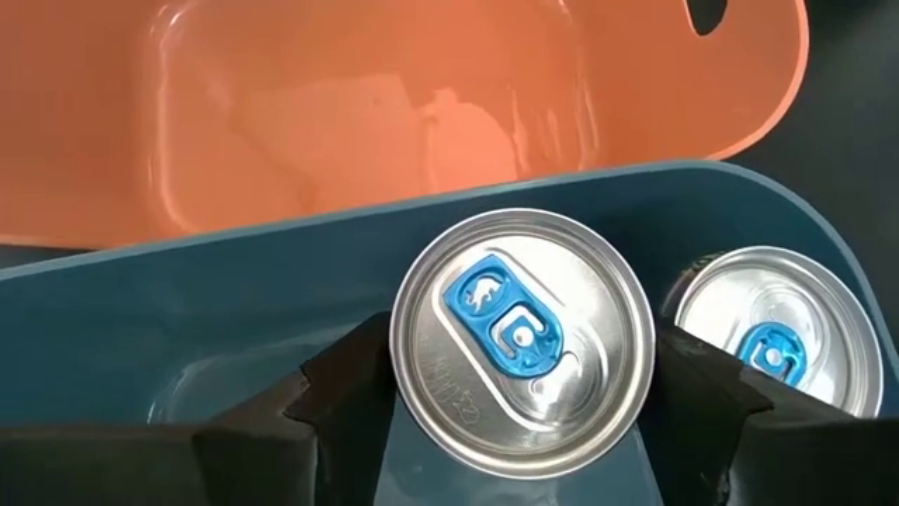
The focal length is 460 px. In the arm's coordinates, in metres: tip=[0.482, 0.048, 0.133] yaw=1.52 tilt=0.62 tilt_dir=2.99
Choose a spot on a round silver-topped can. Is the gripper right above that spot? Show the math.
Round silver-topped can: pixel (523, 338)
Spot straight below the gripper: (499, 331)
Offset right in the image: about 0.002 m
Offset up in the image: about -0.003 m
Image right, in the arm's axes = (cos(yaw), sin(yaw)) = (cos(1.52), sin(1.52)) = (0.051, 0.999)
Image up, in the arm's axes = (-sin(yaw), cos(yaw)) = (-0.999, 0.051)
Move = offset right * image right + offset up * image up = 0.002 * (0.051, 0.999) + (-0.003) * (-0.999, 0.051) = (0.003, 0.002) m
New position = tip + move = (0.482, 0.048) + (0.003, 0.002) = (0.485, 0.050) m
Length of the move = sqrt(0.003^2 + 0.002^2) = 0.004 m
Lined up (within 0.02 m)? 0.004 < 0.02, so yes
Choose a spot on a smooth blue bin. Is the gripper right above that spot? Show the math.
Smooth blue bin: pixel (167, 316)
Spot straight below the gripper: (499, 331)
Offset right in the image: about -0.111 m
Offset up in the image: about 0.009 m
Image right, in the arm's axes = (cos(yaw), sin(yaw)) = (cos(1.52), sin(1.52)) = (0.051, 0.999)
Image up, in the arm's axes = (-sin(yaw), cos(yaw)) = (-0.999, 0.051)
Move = offset right * image right + offset up * image up = -0.111 * (0.051, 0.999) + 0.009 * (-0.999, 0.051) = (-0.015, -0.110) m
New position = tip + move = (0.482, 0.048) + (-0.015, -0.110) = (0.467, -0.062) m
Length of the move = sqrt((-0.015)^2 + (-0.110)^2) = 0.111 m
Lined up (within 0.02 m)? 0.111 >= 0.02, so no
